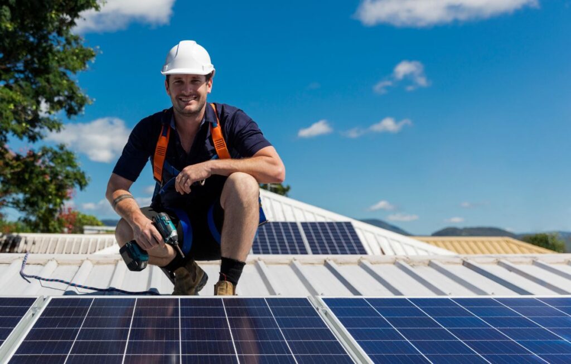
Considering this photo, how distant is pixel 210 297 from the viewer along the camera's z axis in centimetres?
426

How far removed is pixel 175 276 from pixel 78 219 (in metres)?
33.0

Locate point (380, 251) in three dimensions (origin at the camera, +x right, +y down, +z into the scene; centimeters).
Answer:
(280, 206, 1570)

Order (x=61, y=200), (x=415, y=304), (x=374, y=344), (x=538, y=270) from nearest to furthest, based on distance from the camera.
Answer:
(x=374, y=344), (x=415, y=304), (x=538, y=270), (x=61, y=200)

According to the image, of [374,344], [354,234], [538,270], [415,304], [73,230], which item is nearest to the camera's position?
[374,344]

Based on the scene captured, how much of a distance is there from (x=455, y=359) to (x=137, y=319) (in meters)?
2.21

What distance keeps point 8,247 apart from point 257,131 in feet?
59.2

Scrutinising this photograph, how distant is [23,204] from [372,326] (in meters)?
18.3

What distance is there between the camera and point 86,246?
66.5ft

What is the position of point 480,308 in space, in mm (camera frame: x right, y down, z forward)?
(1678, 1090, 4566)

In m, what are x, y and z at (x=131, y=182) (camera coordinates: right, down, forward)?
(-1.56, 0.01, 5.38)

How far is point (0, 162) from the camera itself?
724 inches

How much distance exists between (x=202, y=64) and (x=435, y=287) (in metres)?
3.76

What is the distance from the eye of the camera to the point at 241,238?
16.0 ft

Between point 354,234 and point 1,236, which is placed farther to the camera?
point 1,236

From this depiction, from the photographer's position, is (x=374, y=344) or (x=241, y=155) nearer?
(x=374, y=344)

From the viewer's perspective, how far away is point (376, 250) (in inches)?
613

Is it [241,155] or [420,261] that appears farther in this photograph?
[420,261]

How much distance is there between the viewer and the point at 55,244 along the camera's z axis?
2017 cm

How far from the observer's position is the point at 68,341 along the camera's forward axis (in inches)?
134

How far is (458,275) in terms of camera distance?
708cm

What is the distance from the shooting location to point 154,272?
6.63 metres

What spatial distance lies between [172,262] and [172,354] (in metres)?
2.02
